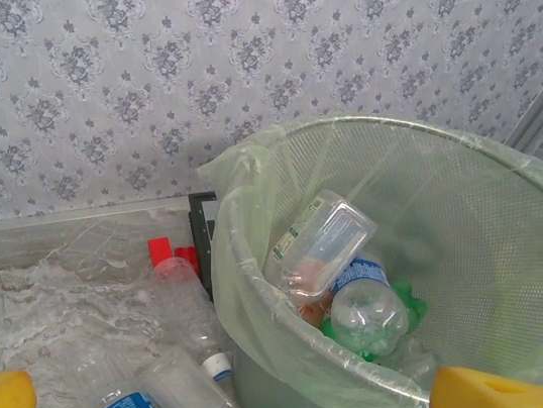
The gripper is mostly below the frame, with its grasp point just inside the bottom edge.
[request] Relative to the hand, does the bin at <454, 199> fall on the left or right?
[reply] right
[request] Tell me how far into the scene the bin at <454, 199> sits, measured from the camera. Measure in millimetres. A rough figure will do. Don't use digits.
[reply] three hundred sixty-eight millimetres
